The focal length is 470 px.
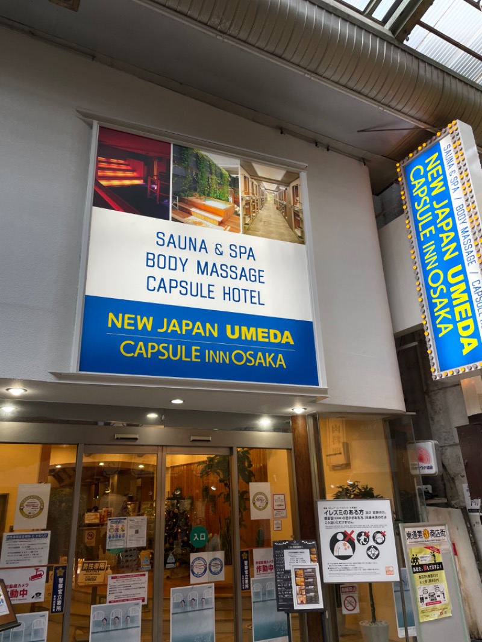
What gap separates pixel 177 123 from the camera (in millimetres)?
5086

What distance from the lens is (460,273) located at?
474 centimetres

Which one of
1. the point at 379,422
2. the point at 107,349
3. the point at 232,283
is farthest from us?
the point at 379,422

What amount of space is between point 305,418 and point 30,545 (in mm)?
3071

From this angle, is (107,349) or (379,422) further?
(379,422)

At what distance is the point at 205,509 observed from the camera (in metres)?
5.01

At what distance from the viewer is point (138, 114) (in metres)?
4.89

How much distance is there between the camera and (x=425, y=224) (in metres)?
5.25

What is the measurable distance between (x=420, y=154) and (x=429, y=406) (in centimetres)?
359

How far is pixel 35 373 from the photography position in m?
3.67

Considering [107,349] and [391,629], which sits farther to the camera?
[391,629]

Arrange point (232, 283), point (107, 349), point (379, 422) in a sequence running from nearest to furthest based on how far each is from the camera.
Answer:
point (107, 349)
point (232, 283)
point (379, 422)

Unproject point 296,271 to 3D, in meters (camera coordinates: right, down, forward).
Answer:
(0.59, -0.52, 4.96)

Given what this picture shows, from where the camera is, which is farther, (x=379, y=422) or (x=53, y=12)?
(x=379, y=422)

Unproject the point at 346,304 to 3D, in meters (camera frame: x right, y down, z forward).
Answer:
(1.20, -0.19, 5.33)

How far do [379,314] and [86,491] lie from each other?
3.74 metres

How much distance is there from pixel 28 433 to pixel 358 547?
11.3 feet

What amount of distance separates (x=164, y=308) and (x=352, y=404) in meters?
2.25

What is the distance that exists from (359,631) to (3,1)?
23.5ft

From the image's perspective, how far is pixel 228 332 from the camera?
14.3ft

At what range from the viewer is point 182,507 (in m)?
4.93

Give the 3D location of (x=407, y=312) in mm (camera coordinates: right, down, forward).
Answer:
(2043, -100, 5719)

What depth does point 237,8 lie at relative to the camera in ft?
13.7
